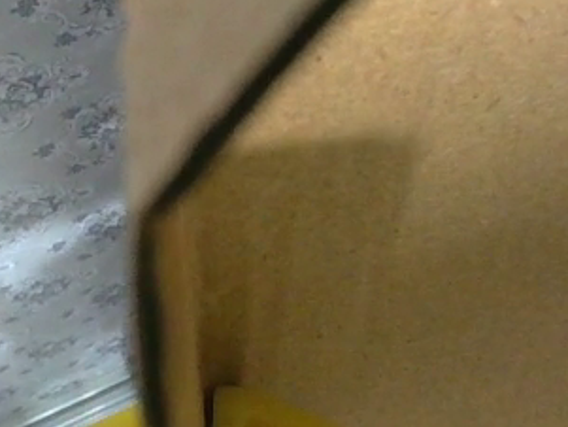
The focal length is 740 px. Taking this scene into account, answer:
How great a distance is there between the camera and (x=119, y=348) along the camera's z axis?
2.484ft

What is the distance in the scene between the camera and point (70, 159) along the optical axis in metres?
0.464

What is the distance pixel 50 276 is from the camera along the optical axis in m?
0.567

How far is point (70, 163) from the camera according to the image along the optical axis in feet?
1.535

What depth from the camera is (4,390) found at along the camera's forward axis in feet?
2.273

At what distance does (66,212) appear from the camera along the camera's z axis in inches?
20.06

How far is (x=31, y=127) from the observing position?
0.418 m

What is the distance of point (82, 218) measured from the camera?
527 mm

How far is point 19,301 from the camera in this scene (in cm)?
57.4
